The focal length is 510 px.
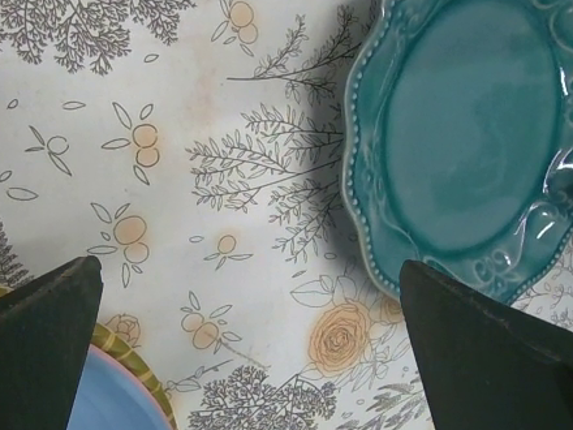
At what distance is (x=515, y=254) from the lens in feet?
1.001

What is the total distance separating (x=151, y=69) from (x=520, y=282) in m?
0.239

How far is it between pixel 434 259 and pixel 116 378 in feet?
0.579

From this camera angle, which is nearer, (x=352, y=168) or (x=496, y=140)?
(x=352, y=168)

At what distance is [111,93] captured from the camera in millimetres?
179

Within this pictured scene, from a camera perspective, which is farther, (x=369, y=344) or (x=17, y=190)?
(x=369, y=344)

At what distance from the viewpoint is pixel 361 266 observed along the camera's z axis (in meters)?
0.264

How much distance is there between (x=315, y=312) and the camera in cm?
25.4

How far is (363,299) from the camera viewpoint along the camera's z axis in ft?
0.887

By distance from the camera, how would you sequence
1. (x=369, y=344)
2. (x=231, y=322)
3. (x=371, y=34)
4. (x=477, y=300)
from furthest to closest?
(x=369, y=344), (x=231, y=322), (x=371, y=34), (x=477, y=300)

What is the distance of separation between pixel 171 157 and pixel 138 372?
0.266 ft

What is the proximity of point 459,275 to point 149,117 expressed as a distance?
0.187 metres

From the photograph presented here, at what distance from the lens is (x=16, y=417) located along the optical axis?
95 millimetres

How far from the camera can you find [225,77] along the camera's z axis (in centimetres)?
20.1

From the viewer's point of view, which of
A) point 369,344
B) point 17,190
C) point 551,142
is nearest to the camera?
point 17,190

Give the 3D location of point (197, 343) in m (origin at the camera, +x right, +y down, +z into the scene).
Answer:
(-0.039, 0.056, 0.222)

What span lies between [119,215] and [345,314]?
0.429 feet

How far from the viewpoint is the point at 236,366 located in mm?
237

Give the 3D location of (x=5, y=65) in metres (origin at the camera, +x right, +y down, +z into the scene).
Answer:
(-0.091, -0.049, 0.159)

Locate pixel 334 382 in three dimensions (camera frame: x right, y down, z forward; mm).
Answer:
(25, 88, 273)

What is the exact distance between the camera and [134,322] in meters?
0.204

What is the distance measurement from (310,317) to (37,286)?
159mm
